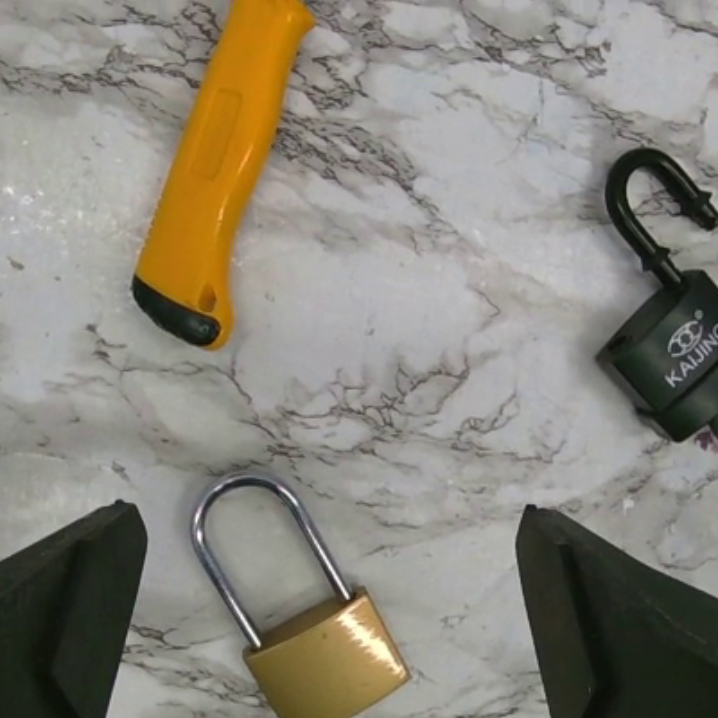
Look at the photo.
Give the horizontal offset in the image from the fingertips to the yellow utility knife. Tell me briefly.

Close to 4.1 centimeters to the left.

Is the black padlock at [679, 358] sitting left or right of the fingertips? Tell me briefly.

The black padlock at [679, 358]? right.

Relative to my fingertips, how far to the side is the brass padlock at [318, 654]? Tell me briefly.

1.1 centimeters to the left, approximately.

By how much should the gripper move forward to bring its tips level with the black padlock at [679, 358]? Tell me briefly.

Something like 12.3 centimeters.

